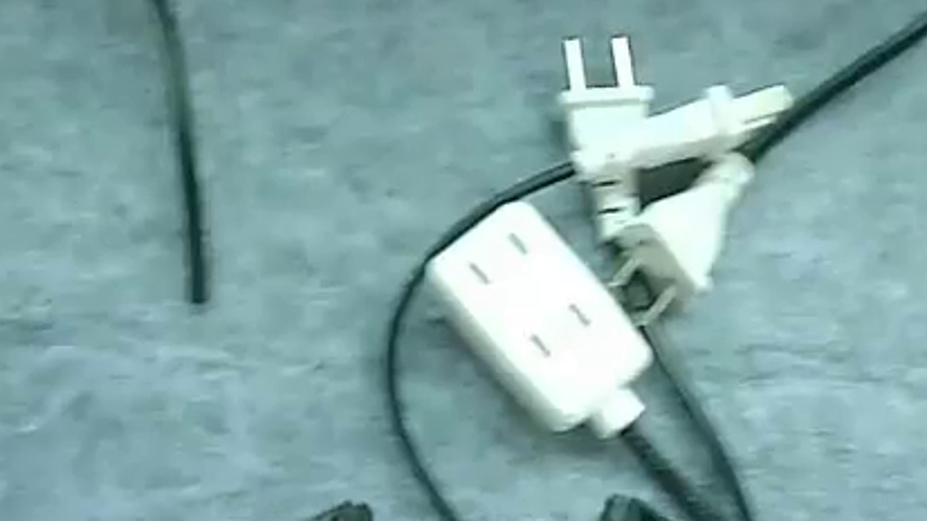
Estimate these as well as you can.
The plug at (537, 315) is approximately 0.03 meters in width.
Lengthwise, the plug at (537, 315) comes in at around 0.06 meters.
The plug at (537, 315) is at a depth of 0.23 meters.
